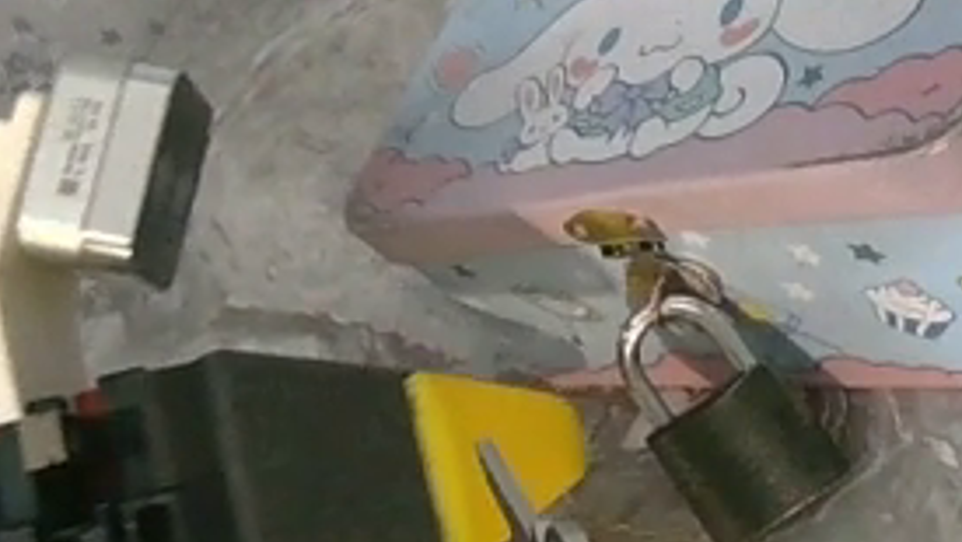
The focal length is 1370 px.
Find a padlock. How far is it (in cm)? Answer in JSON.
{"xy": [750, 456], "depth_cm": 26.9}
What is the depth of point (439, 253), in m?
0.315
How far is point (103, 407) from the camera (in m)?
0.215
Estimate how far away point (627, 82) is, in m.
0.283
